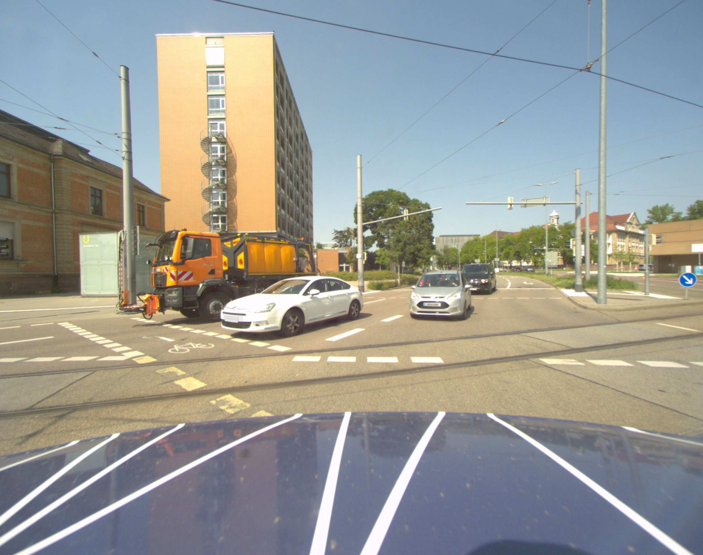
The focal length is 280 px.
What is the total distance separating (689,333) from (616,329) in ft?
4.49

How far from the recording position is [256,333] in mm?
6041

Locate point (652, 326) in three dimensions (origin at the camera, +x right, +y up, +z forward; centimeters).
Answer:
(859, -139, 803)

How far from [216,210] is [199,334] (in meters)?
37.2

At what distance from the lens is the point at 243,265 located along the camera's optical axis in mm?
10161

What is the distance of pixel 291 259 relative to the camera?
11476 millimetres

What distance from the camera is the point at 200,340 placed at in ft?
23.6

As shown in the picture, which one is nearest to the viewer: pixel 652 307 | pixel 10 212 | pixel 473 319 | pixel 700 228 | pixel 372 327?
pixel 372 327

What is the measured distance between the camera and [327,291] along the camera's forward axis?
8027 mm

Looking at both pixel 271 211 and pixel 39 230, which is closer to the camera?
pixel 39 230

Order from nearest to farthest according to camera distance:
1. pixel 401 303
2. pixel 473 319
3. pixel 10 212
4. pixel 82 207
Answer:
pixel 473 319
pixel 401 303
pixel 10 212
pixel 82 207

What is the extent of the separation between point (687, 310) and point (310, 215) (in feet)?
245

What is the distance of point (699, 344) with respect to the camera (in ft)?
20.6

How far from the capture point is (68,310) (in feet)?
42.9

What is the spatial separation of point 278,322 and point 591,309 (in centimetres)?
1153

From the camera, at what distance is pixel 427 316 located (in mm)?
8775

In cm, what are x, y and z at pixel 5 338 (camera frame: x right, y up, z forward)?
(-1023, -180, 811)

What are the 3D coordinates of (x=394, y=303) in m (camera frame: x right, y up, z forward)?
(2.48, -1.48, 16.01)

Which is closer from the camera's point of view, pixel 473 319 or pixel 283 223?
pixel 473 319

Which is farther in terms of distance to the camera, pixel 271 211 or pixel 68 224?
pixel 271 211

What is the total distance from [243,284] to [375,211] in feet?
201

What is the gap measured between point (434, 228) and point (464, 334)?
53331 millimetres

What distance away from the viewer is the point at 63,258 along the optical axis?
2187 cm
